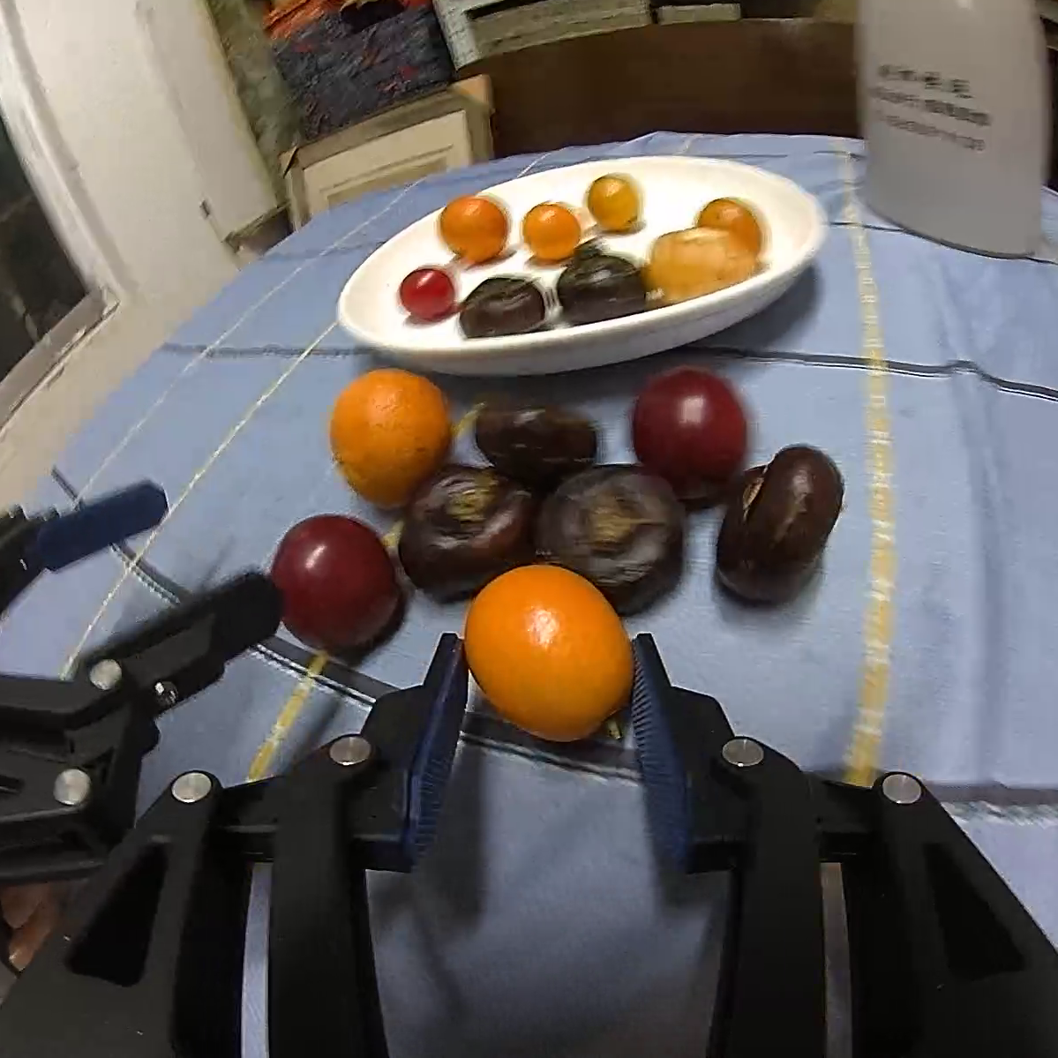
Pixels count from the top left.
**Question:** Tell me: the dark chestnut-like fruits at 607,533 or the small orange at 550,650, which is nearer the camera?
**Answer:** the small orange

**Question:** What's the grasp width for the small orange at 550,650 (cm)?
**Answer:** ~3.3 cm

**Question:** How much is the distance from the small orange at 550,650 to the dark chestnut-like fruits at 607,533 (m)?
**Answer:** ~0.045 m

